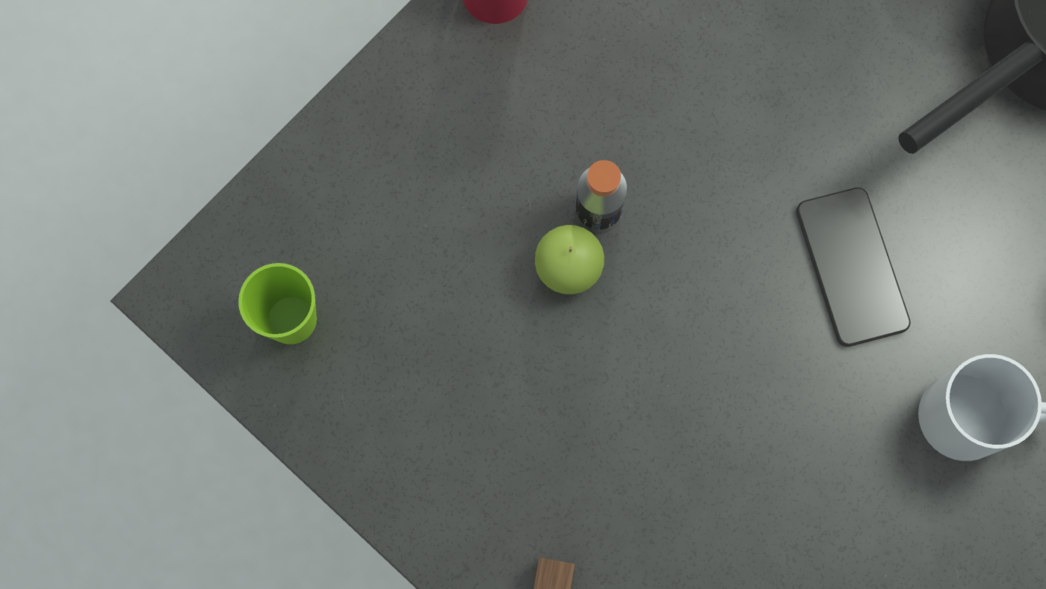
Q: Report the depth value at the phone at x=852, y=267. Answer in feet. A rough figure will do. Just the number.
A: 4
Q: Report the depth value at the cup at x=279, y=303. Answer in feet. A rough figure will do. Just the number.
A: 4
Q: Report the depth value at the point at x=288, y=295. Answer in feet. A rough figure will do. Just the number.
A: 4
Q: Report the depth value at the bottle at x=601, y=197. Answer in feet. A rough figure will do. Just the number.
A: 4
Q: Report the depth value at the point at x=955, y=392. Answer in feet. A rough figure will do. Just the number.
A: 4
